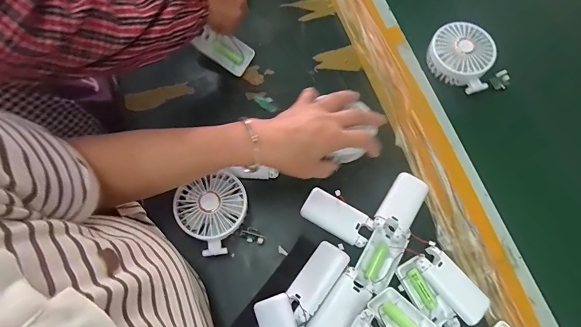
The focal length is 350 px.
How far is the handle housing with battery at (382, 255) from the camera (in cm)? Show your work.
Edges: (398, 222), (365, 287)
Physical span ≈ 9.1 cm
Span in the image = √((398 - 365)² + (287 - 222)²) = 73 px
Depth = focal length · physical span / span in the image = 350 · 9.1 / 73 = 43.6 cm
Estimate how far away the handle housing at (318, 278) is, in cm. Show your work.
Edges: (342, 250), (295, 318)
Physical span ≈ 10.1 cm
Span in the image = √((342 - 295)² + (318 - 250)²) = 83 px
Depth = focal length · physical span / span in the image = 350 · 10.1 / 83 = 42.6 cm
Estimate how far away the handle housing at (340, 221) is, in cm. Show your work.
Edges: (303, 203), (367, 241)
Physical span ≈ 9.7 cm
Span in the image = √((367 - 303)² + (241 - 203)²) = 74 px
Depth = focal length · physical span / span in the image = 350 · 9.7 / 74 = 45.9 cm
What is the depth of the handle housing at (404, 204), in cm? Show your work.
Edges: (408, 173), (384, 218)
Physical span ≈ 6.7 cm
Span in the image = √((408 - 384)² + (218 - 173)²) = 51 px
Depth = focal length · physical span / span in the image = 350 · 6.7 / 51 = 46.0 cm
